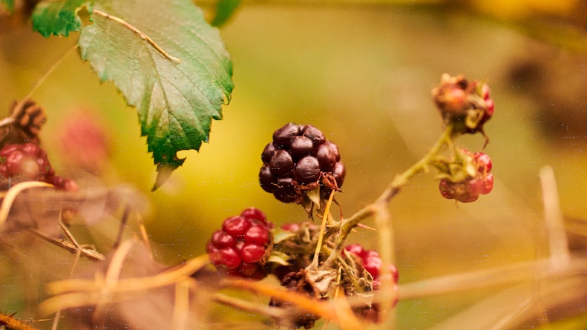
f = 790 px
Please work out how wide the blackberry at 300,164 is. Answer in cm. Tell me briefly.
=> The true width of the blackberry at 300,164 is 1.5 cm.
